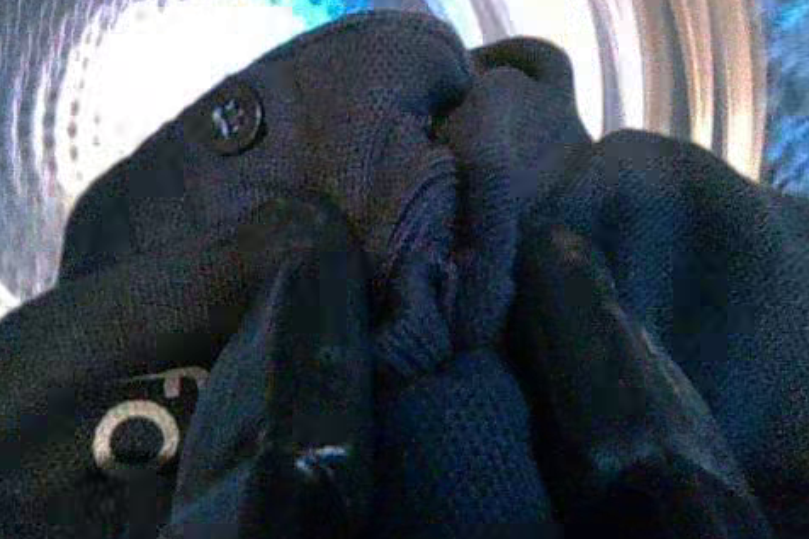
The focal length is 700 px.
the black garment at (x=439, y=143) → the small black button at (x=228, y=123) length (mm) = 38
closer: the black garment at (x=439, y=143) or the small black button at (x=228, y=123) = black garment
required jaw opening for the small black button at (x=228, y=123) (mm) = 12
